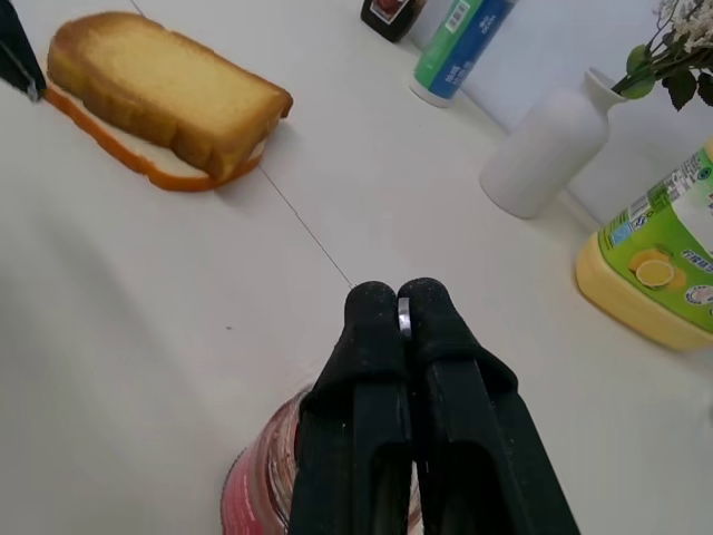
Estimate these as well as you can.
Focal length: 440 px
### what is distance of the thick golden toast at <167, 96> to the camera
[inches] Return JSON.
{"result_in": 10.5}

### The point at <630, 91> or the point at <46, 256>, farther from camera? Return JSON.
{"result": "point at <630, 91>"}

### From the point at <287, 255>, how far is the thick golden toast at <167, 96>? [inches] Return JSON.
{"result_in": 4.8}

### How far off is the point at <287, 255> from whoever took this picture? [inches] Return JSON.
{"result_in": 11.0}

